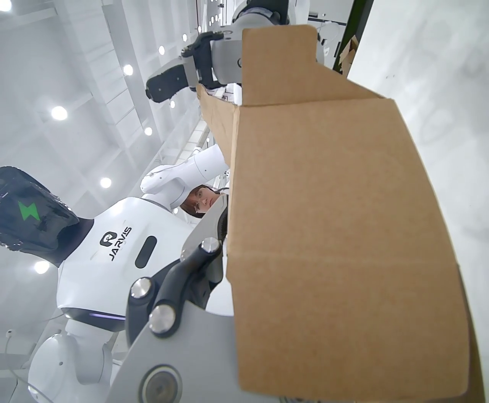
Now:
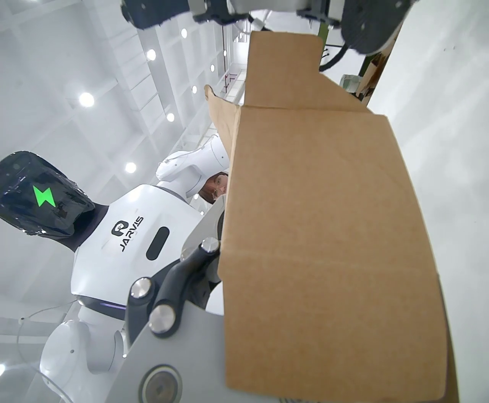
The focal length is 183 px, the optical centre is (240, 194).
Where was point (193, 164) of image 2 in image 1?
[177, 177]
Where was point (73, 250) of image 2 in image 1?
[57, 265]
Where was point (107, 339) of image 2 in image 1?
[96, 351]
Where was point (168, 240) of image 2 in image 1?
[156, 248]
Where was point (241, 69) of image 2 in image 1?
hidden
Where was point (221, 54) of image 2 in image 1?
hidden
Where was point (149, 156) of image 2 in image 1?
[125, 170]
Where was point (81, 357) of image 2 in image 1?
[70, 369]
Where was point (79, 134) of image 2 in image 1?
[50, 148]
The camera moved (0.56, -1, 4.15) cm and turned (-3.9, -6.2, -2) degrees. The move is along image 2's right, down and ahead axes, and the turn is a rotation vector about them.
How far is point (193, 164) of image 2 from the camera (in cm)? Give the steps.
Match in image 1: (177, 177)
Lens distortion: small
With the camera's turn undone = (177, 177) rotated by (3.9, 6.2, 2) degrees = (199, 163)
Disparity in x = 199 - 193 = 6 px, too small to triangulate
Depth: about 50.6 cm
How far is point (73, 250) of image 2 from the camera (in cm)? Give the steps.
Match in image 1: (57, 265)
Lens distortion: too large to triangulate
Depth: about 42.8 cm
